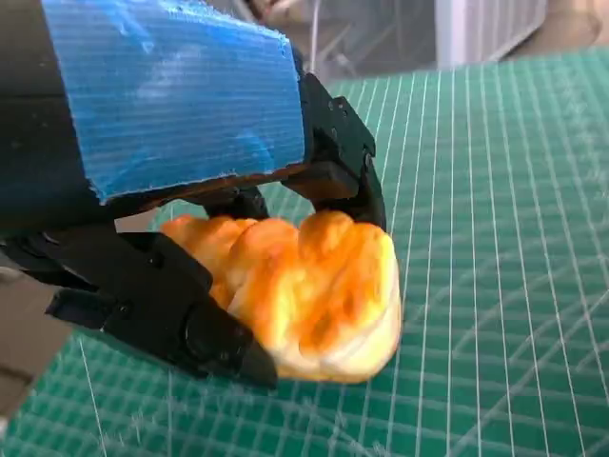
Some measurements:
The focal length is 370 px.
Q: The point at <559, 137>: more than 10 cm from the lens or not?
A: Yes
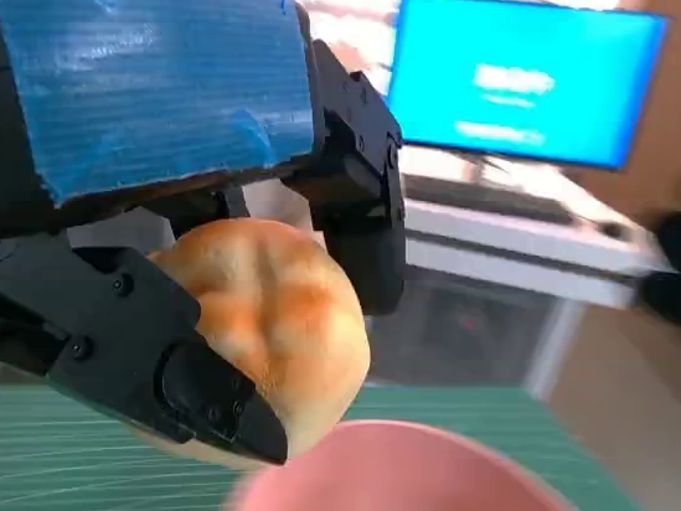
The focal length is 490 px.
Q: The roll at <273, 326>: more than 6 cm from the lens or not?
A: Yes
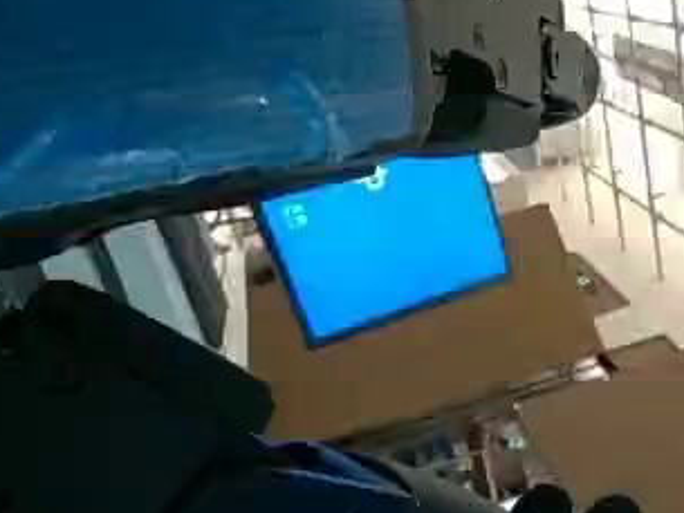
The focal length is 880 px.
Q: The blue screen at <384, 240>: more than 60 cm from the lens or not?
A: Yes
